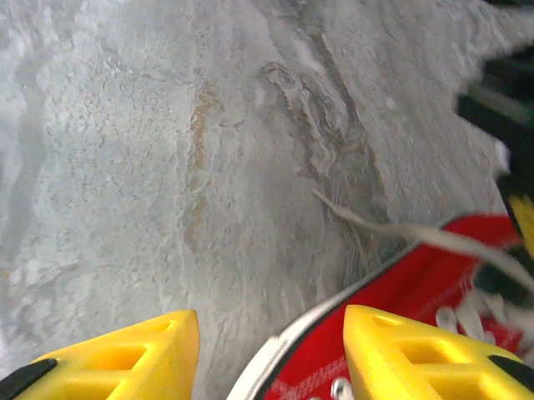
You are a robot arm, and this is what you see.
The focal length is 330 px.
If someone named the wrong side of the marble near 173,129 for the red shoe near 435,287 from the camera's view, which side would the error say: left or right?
left
A tray lid slides in from the camera's right side. Which is hidden last: the red shoe near 435,287 or the marble near 173,129?
the marble
Scanning upward from the bottom edge of the image, which of the marble near 173,129 or the red shoe near 435,287 do you hit first?
the red shoe
